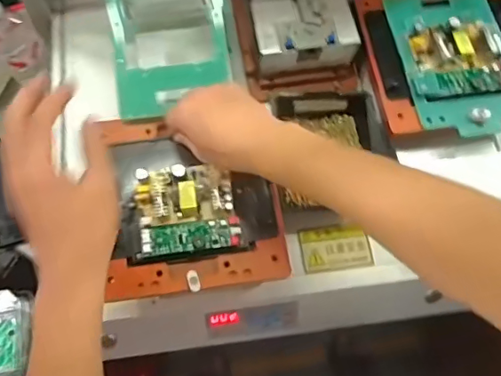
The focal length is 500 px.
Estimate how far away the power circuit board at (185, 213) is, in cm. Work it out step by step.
Opposite edges: (121, 240), (249, 240)
Actual size ~ 13.4 cm
Size in pixels = 249 - 121 = 128 px
Distance from the camera = focal length * actual size / size in pixels = 500 * 13.4 / 128 = 52.3 cm
